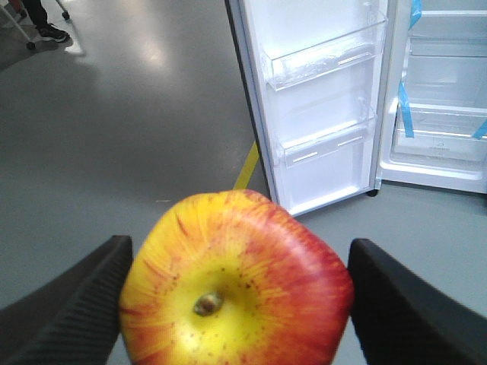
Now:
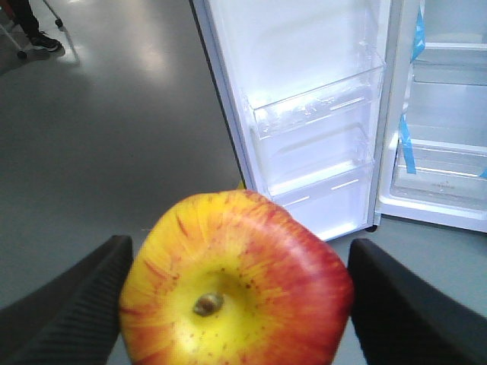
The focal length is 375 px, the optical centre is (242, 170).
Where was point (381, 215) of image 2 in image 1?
[382, 181]
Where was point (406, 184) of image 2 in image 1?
[405, 150]
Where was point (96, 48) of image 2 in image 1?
[103, 39]
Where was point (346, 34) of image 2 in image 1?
out of view
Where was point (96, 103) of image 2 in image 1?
[105, 89]
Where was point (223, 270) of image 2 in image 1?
moved
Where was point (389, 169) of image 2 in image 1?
[389, 133]
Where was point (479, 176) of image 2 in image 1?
[472, 136]
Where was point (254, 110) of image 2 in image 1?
[272, 61]
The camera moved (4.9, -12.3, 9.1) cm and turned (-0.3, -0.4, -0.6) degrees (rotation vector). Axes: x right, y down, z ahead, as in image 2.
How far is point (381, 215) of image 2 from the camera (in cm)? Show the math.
Same point in image 1: (382, 181)
Lens distortion: small
Corrected for the turn = (382, 181) rotated by (0.3, 0.4, 0.6) degrees = (385, 181)
Parallax in y = 181 - 215 = -34 px
Pixels from centre = 181 - 170 = 11 px
Depth = (focal length * move down - pixels from centre * move ahead) / parallax = (375 * (-12.3) - 11 * 9.1) / (-34) = (-4612.5 - 100.1) / (-34) = -4712.6 / (-34) = 138.6 cm
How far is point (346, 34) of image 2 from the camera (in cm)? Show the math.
Same point in image 1: out of view, so can't triangulate
Depth: about 74.5 cm
